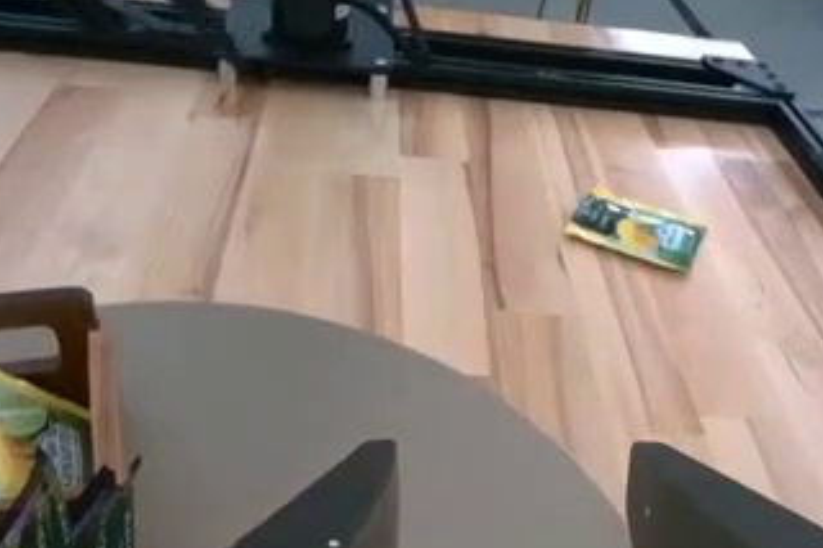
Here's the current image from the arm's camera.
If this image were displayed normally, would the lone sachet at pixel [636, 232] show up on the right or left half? Right.
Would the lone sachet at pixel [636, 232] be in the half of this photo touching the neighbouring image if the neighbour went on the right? Yes.
